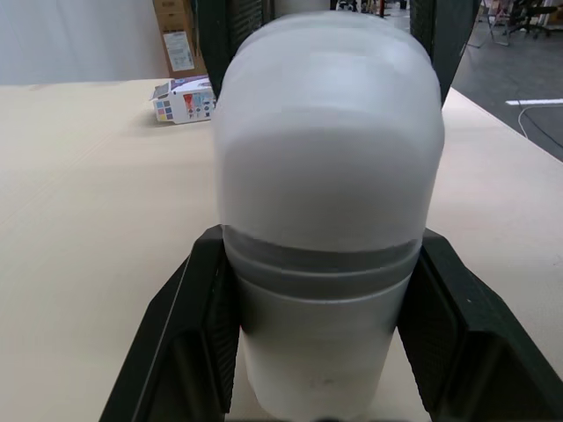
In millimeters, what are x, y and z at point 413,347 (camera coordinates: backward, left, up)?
(-75, -28, -30)

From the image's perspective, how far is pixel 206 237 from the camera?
0.08 metres

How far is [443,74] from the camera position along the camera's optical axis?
0.08m

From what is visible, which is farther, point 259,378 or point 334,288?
point 259,378

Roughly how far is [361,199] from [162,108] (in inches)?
14.03

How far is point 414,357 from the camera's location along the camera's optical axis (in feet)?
0.24

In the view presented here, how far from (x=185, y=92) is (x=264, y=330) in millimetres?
346

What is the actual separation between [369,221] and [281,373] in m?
0.05

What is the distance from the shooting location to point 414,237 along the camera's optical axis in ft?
0.21

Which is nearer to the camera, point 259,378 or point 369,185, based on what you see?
point 369,185

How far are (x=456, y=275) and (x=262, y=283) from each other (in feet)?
0.12

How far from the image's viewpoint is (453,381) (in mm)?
63

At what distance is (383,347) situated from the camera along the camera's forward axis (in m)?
0.08

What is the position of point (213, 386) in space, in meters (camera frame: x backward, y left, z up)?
(-0.065, 0.013, -0.033)

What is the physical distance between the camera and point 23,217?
24.1cm

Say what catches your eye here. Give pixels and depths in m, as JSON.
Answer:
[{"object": "small printed box", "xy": [182, 99], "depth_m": 0.371}]

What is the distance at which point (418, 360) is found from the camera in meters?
0.07
